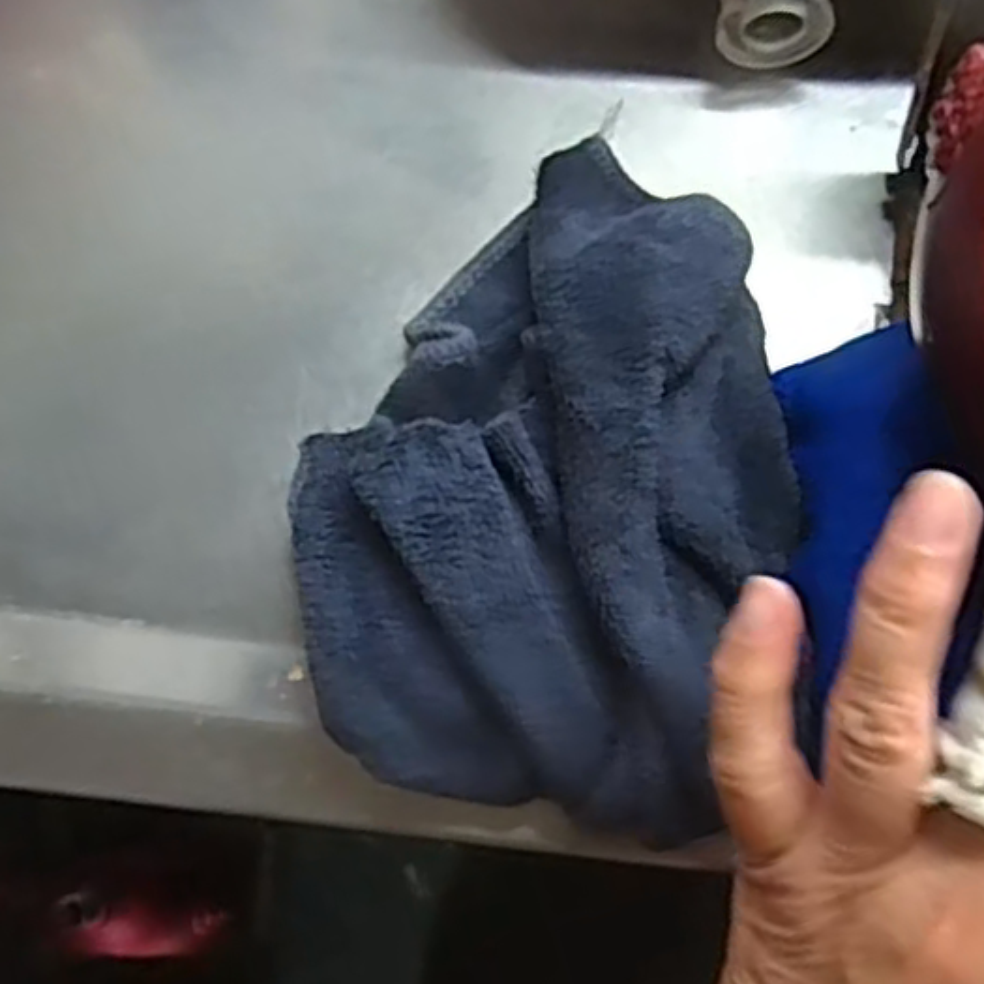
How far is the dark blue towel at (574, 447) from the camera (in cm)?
29.1
